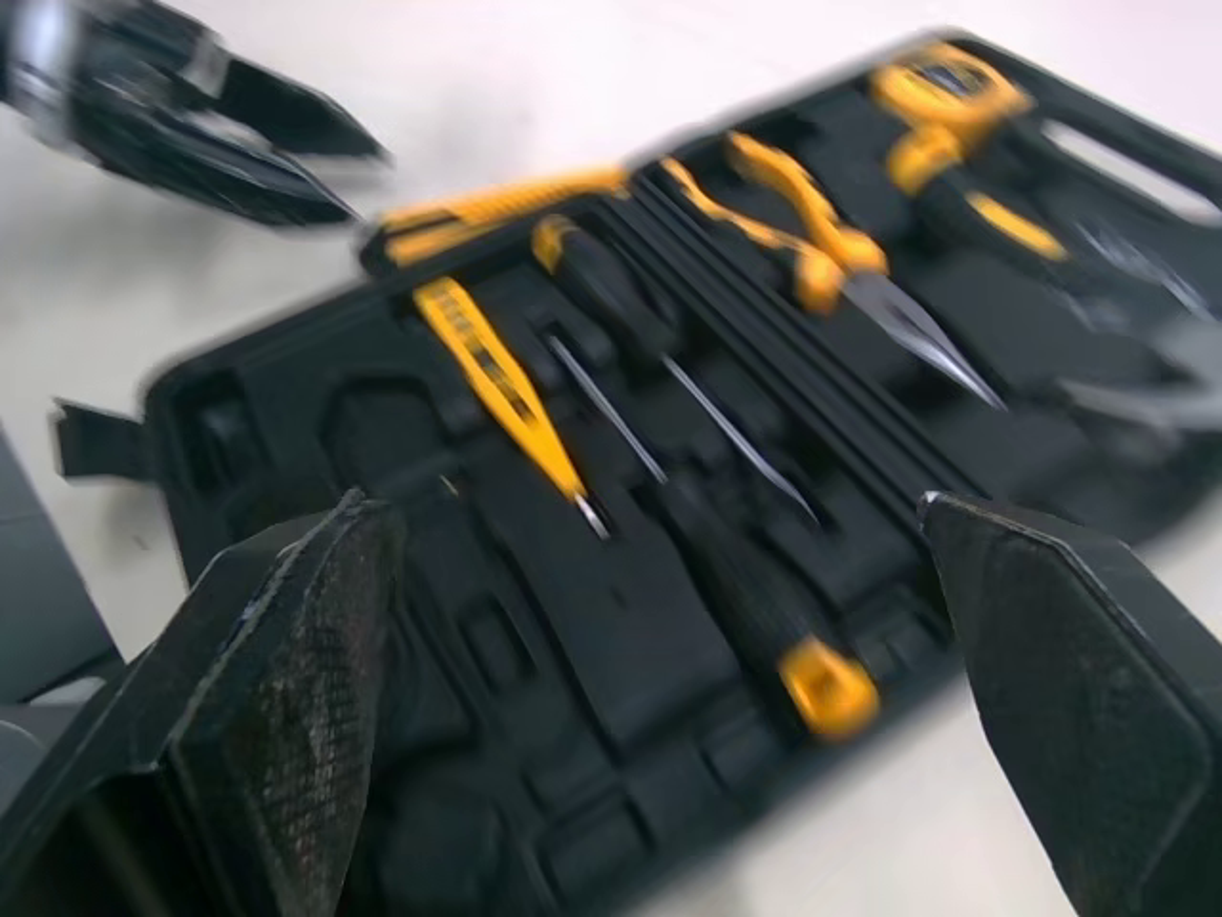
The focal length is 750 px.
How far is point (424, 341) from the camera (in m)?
0.267
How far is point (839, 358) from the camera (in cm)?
24.0
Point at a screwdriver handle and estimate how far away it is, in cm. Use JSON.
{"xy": [774, 621], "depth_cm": 19.3}
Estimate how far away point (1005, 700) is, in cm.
7.9
